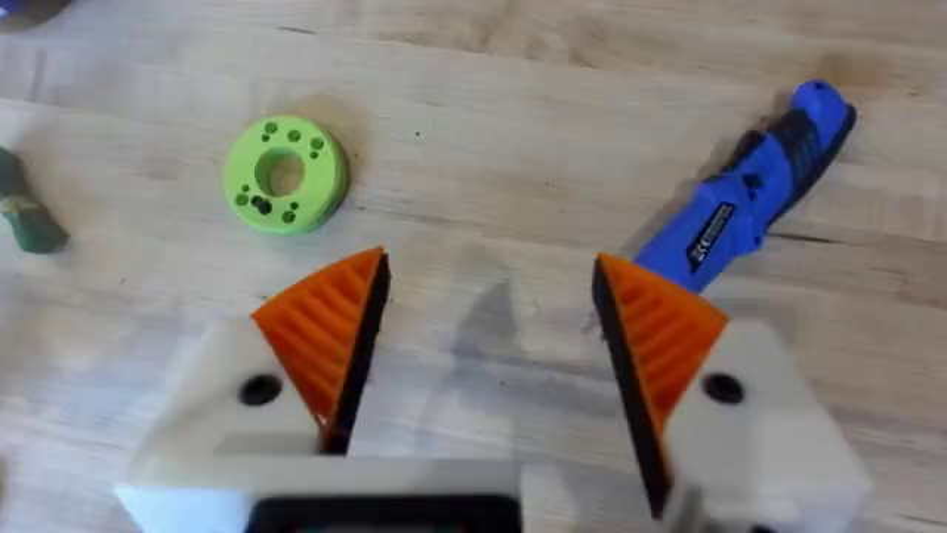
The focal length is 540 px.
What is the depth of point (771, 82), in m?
0.391
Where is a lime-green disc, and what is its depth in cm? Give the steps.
Pixel: (277, 138)
Edges: (242, 219), (328, 133)
Size in the image = √((328 − 242)² + (219 − 133)²) = 122 px
Physical size ≈ 8.9 cm
Depth = focal length × physical size / size in the image = 540 × 8.9 / 122 = 39.4 cm
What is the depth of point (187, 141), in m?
0.426
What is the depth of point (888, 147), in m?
0.379
